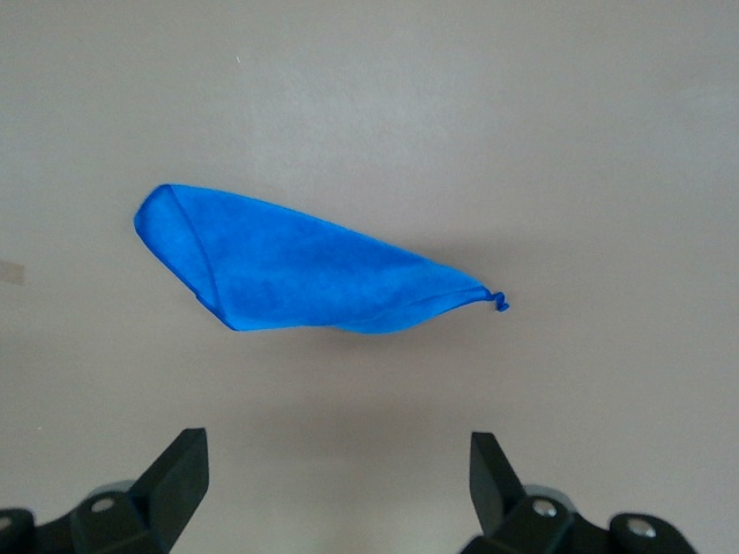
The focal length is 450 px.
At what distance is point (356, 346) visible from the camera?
1.705ft

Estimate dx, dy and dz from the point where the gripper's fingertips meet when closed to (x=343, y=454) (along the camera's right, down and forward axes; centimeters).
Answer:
(-2.5, 15.6, 38.5)

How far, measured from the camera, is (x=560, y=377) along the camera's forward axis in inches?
20.84

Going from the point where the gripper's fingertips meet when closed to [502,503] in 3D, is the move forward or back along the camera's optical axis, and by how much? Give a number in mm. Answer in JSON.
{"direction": "back", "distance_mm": 50}

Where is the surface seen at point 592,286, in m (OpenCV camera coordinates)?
(0.250, 0.009, 0.505)

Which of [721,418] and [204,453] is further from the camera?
[721,418]

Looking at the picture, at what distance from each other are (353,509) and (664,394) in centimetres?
40.9

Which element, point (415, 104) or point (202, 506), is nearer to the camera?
point (415, 104)

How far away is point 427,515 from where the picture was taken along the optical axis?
569 millimetres

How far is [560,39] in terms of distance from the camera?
44.6 cm

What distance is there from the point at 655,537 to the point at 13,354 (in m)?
0.64

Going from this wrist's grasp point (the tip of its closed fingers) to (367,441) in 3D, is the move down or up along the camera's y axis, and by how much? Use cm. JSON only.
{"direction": "down", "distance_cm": 13.9}

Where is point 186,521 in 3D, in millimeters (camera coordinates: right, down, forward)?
(-56, 73, 133)

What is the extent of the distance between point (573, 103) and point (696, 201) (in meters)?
0.18

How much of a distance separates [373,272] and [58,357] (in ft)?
1.25

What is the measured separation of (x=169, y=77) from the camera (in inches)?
17.68

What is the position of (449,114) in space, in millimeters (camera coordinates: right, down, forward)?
(80, -170, 461)

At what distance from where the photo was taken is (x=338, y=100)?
1.498ft

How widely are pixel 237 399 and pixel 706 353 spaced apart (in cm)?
56.0

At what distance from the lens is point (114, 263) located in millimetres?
493

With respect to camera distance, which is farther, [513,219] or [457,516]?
[457,516]

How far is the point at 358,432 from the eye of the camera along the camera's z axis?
54.2 centimetres

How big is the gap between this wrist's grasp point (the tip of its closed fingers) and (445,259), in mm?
355

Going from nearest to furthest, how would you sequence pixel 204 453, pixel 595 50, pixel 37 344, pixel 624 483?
pixel 204 453 < pixel 595 50 < pixel 37 344 < pixel 624 483

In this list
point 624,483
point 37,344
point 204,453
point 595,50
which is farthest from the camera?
point 624,483

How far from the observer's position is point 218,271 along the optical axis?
480mm

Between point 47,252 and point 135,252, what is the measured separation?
96mm
